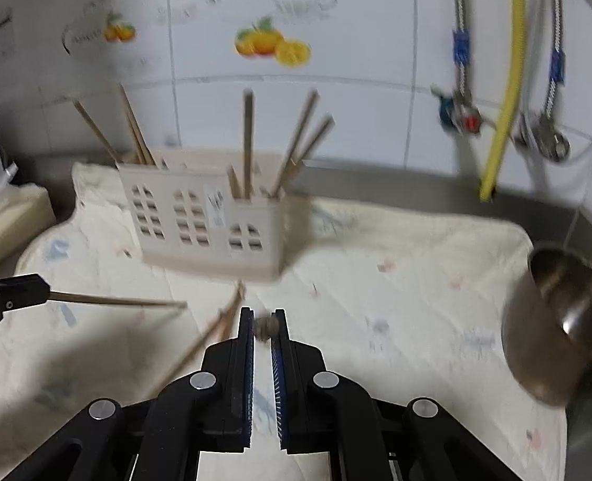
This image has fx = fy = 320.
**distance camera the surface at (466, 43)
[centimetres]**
About 28.2 cm

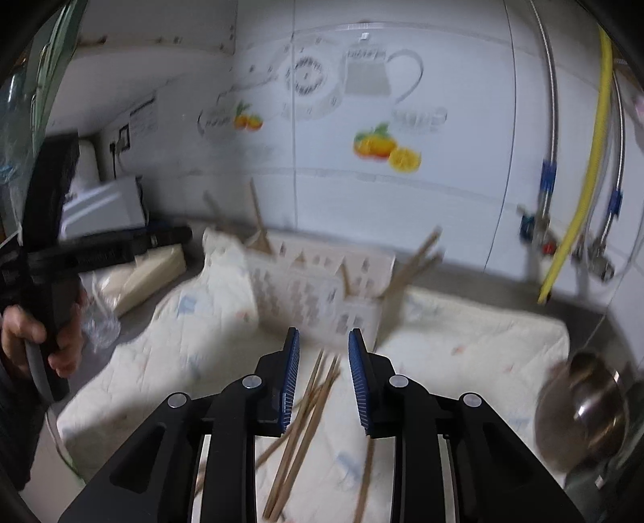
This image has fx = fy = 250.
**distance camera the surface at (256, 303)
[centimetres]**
About 36.9 cm

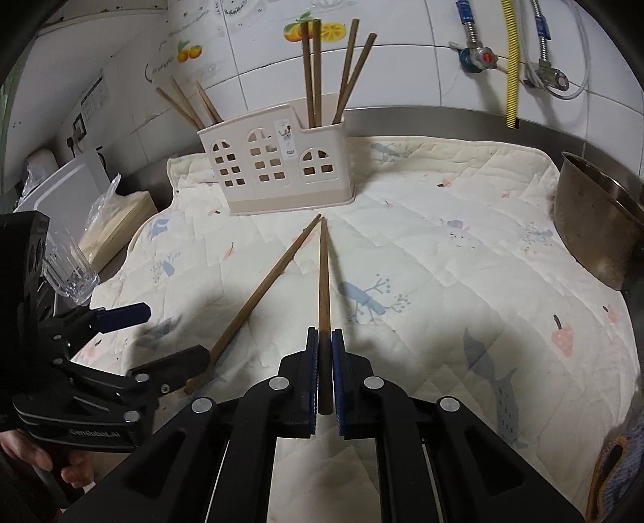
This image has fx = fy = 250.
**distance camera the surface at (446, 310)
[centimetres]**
About 16.9 cm

